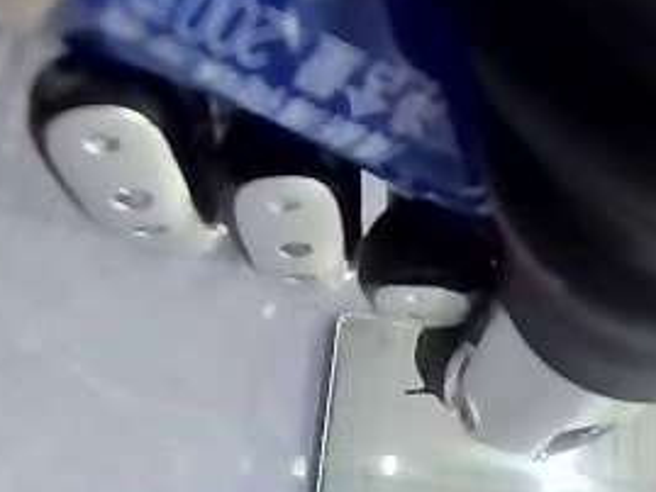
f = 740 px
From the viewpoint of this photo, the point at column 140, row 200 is 11.5 cm away.
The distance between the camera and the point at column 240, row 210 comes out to 11.3 cm.
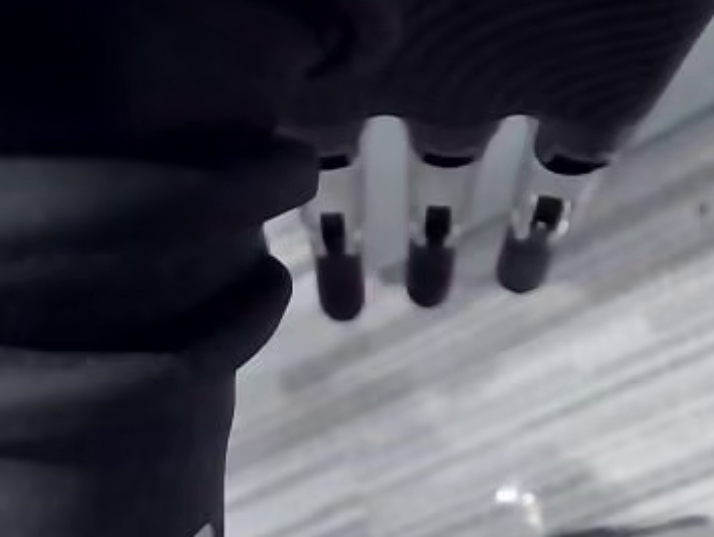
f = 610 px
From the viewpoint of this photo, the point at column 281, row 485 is 60.7 cm away.
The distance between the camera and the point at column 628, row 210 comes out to 54.6 cm.
